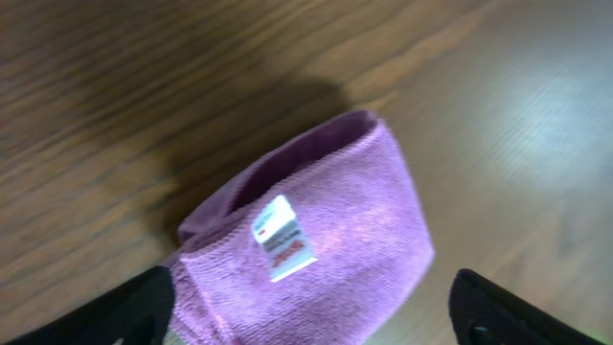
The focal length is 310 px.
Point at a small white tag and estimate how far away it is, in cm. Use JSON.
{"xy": [278, 233], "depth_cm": 14.1}
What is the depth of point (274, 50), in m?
0.194
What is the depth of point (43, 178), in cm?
15.6
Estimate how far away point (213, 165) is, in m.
0.182
